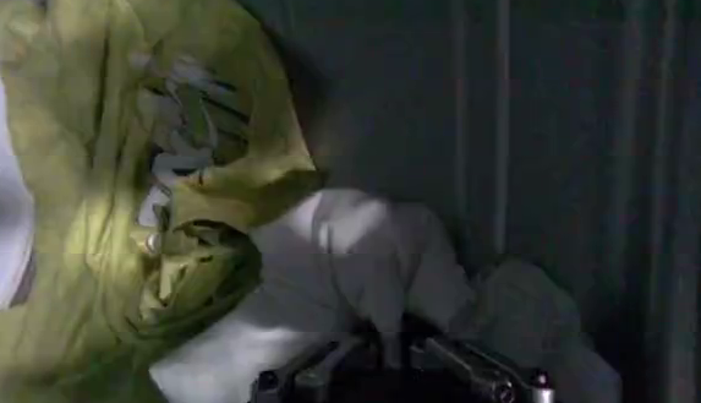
<question>The spot at column 667, row 152: more than 300 millimetres from the lens or not? Format: JSON</question>
<answer>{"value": false}</answer>
<question>Tell me if the spot at column 520, row 17 is farther away than the spot at column 668, row 15. Format: JSON</question>
<answer>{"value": true}</answer>
<question>Is the gap between the camera and the spot at column 312, row 17 smaller than 600 millimetres? Format: JSON</question>
<answer>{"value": true}</answer>
<question>Could you estimate how far the spot at column 628, row 38 is from the camera, in millimeters? Format: JSON</question>
<answer>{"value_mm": 147}</answer>
<question>What's the depth to the spot at column 511, row 172, in millimeters? Format: JSON</question>
<answer>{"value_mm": 192}</answer>
<question>Along the viewing direction, how far away is the spot at column 453, row 83, in millimeters? Format: JSON</question>
<answer>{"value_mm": 197}</answer>
